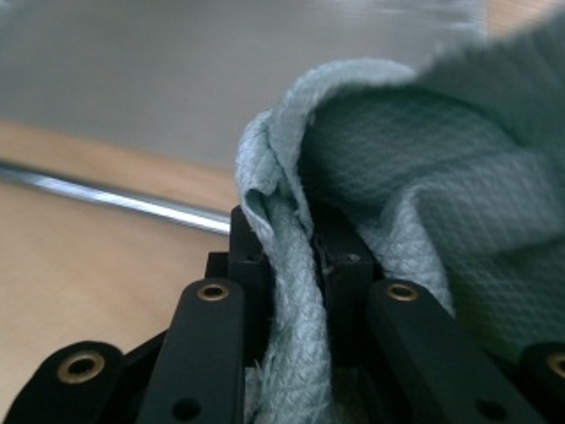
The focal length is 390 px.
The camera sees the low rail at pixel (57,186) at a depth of 5.8 in.
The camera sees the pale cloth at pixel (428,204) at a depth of 3.8 in.
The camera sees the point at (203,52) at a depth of 7.5 in.
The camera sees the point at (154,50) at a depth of 7.5 in.
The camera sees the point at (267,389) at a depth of 2.9 in.
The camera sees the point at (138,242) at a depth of 5.3 in.
